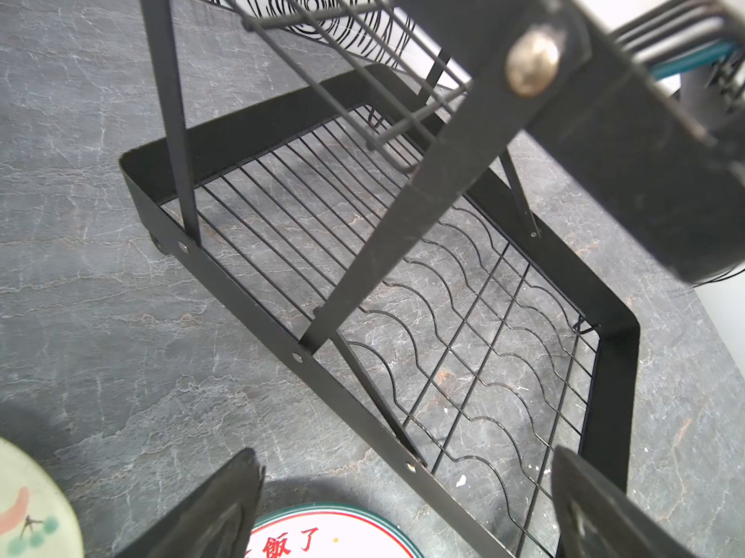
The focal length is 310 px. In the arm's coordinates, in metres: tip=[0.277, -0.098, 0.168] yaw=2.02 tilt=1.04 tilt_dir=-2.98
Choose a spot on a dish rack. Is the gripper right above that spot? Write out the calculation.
Dish rack: pixel (609, 368)
Going straight down, the gripper lands at: (310, 465)
Offset right in the image ≈ 0.304 m
Offset up in the image ≈ 0.087 m
Image right, in the arm's axes = (cos(yaw), sin(yaw)) = (cos(2.02), sin(2.02)) = (-0.434, 0.901)
Image up, in the arm's axes = (-sin(yaw), cos(yaw)) = (-0.901, -0.434)
Move = offset right * image right + offset up * image up = 0.304 * (-0.434, 0.901) + 0.087 * (-0.901, -0.434) = (-0.210, 0.236) m
New position = tip + move = (0.277, -0.098) + (-0.210, 0.236) = (0.067, 0.138) m
Length of the move = sqrt((-0.210)^2 + 0.236^2) = 0.316 m
Lined up (within 0.02 m)? 0.316 >= 0.02, so no
